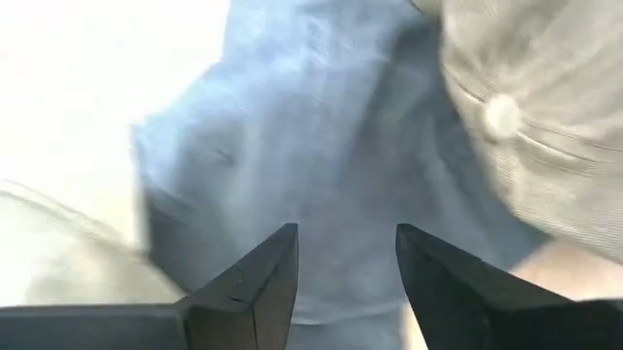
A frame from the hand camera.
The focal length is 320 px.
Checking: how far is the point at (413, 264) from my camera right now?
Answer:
90 mm
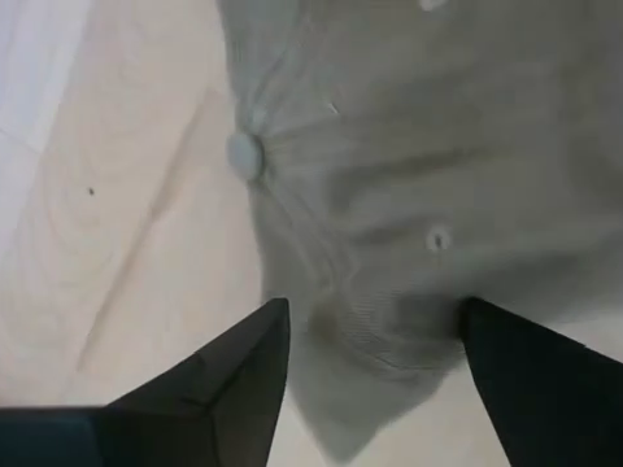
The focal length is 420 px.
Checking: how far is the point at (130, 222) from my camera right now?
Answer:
173 mm
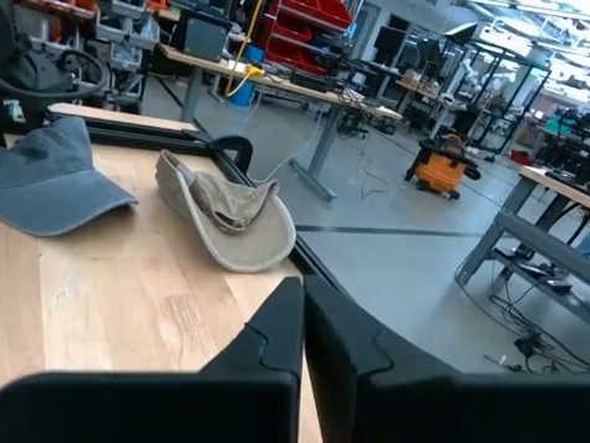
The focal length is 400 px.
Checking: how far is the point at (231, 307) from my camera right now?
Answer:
417 mm
